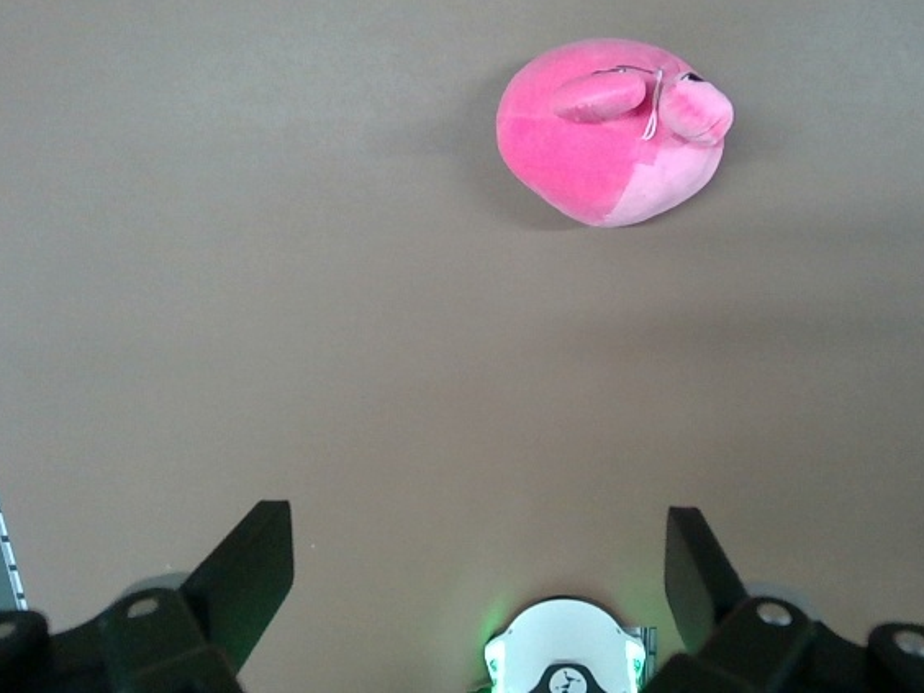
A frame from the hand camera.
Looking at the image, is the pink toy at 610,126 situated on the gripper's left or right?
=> right
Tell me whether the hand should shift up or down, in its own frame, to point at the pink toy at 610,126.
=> up
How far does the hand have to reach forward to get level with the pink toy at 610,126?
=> about 38.0 cm
